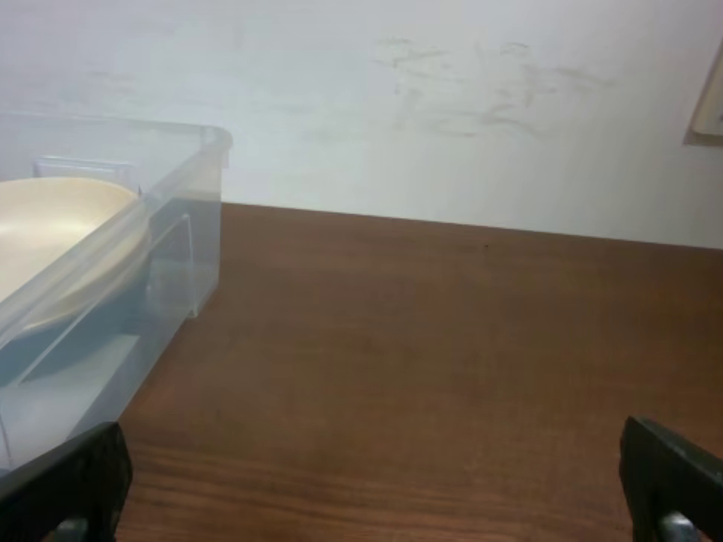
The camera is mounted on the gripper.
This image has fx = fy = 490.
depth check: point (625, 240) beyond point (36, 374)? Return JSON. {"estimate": true}
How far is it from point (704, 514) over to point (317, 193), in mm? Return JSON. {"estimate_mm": 570}
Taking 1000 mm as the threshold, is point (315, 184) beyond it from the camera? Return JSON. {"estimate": false}
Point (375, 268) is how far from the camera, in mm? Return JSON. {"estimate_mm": 507}
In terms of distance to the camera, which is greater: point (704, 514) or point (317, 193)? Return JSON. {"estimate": "point (317, 193)"}
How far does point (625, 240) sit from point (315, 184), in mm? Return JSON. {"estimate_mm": 396}
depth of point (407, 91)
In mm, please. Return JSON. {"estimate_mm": 542}
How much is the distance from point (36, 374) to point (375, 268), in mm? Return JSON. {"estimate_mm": 337}
